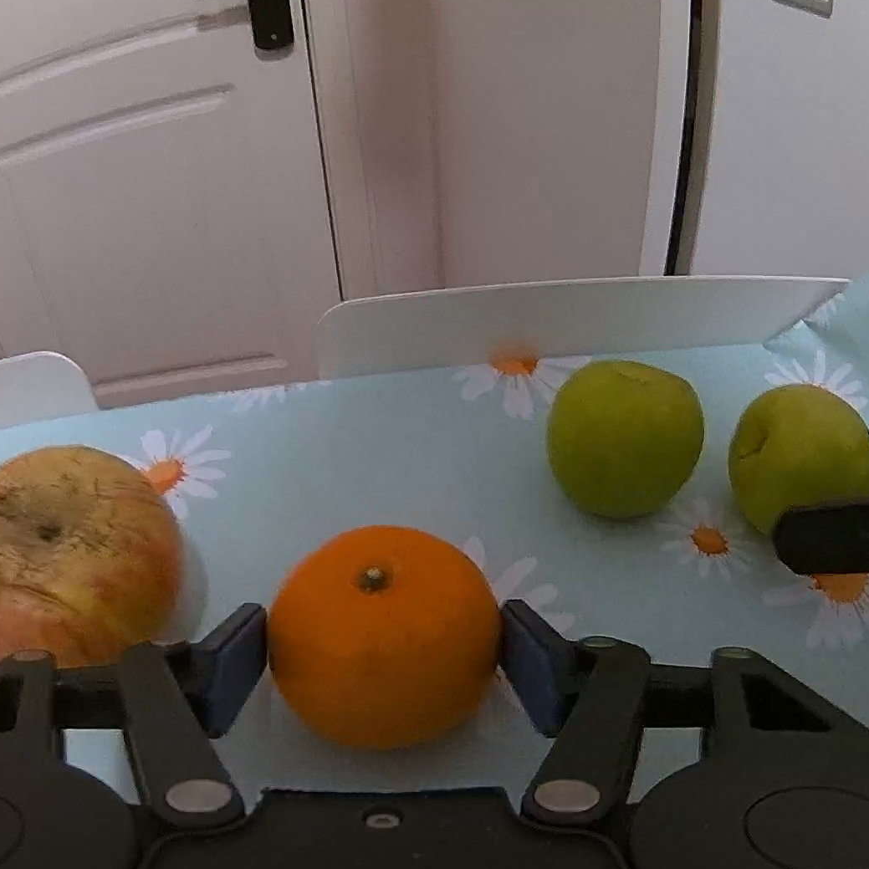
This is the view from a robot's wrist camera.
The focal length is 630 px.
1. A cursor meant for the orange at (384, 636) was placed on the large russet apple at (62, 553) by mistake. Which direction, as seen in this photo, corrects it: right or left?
Right.
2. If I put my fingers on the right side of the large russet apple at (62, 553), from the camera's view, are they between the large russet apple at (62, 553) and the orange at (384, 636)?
Yes.
